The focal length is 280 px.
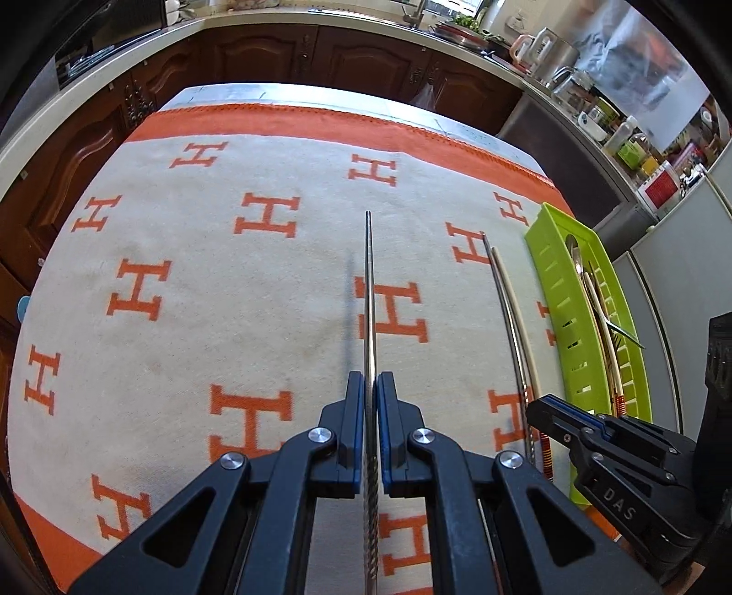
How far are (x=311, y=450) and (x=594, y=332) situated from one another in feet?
0.72

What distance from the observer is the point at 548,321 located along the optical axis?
0.22 m

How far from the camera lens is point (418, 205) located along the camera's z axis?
238 millimetres

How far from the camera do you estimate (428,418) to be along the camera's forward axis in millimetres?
155

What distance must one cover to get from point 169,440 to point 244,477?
9.2 cm

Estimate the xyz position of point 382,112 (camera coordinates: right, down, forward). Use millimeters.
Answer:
(25, -281, 328)

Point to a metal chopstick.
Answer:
(369, 293)

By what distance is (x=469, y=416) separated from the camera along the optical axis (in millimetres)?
163

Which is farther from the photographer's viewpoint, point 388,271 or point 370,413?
point 388,271

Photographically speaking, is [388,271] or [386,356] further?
[388,271]

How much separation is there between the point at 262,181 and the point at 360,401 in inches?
7.67

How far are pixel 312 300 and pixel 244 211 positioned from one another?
9.0 cm

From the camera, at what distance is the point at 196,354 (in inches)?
5.39

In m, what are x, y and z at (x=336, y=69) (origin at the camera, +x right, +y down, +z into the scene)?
(-0.088, -0.741, 0.627)

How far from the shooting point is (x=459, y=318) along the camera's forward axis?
194 millimetres

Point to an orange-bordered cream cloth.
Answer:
[183,330]

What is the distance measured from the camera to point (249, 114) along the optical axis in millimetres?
251

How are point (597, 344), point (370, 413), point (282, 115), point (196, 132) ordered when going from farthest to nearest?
point (282, 115) → point (196, 132) → point (597, 344) → point (370, 413)

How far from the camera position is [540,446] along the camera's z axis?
0.539ft
